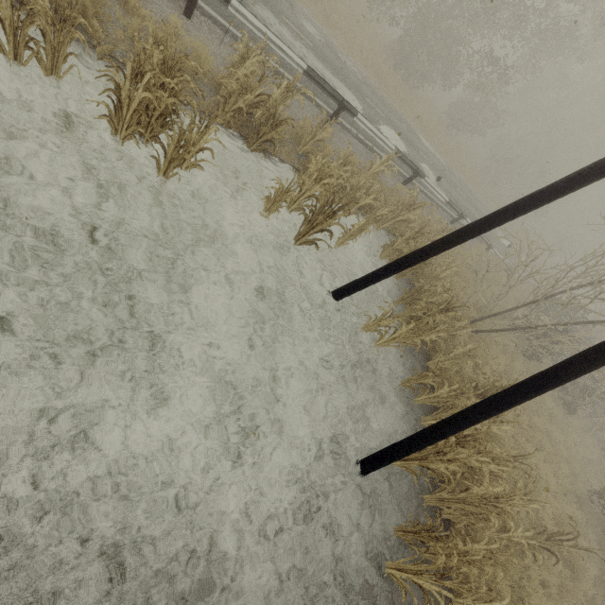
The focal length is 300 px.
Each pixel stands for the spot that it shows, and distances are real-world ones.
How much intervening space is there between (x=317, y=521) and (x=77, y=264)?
5.39 meters

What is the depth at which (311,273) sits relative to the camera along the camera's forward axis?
7.50 m

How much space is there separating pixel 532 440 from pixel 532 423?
67 cm

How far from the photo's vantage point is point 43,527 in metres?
3.06

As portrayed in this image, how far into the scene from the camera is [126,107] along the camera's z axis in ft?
15.9

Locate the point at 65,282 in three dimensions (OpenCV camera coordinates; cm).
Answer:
(-318, -27, 406)

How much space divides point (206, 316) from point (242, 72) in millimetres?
5430

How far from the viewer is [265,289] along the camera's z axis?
6.30 meters

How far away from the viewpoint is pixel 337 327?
728cm

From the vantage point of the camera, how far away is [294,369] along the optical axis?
595cm

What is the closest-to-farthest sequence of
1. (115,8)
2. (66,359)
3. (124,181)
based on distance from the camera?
1. (66,359)
2. (124,181)
3. (115,8)

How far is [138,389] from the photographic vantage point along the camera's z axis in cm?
410

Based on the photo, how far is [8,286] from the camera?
366 cm

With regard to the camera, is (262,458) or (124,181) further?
(124,181)

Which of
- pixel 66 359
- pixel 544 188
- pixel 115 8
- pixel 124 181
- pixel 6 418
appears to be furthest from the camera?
pixel 115 8

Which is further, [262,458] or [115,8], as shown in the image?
[115,8]

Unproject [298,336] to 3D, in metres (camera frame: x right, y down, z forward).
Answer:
(-0.09, 0.71, 6.37)

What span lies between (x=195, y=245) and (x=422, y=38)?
25479 mm

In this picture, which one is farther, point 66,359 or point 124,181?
point 124,181

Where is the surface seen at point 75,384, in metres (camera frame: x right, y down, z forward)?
(-2.78, 1.00, 3.70)

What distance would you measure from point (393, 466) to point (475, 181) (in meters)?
30.9

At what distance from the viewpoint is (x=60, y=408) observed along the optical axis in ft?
11.5

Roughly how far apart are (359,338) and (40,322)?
615 cm
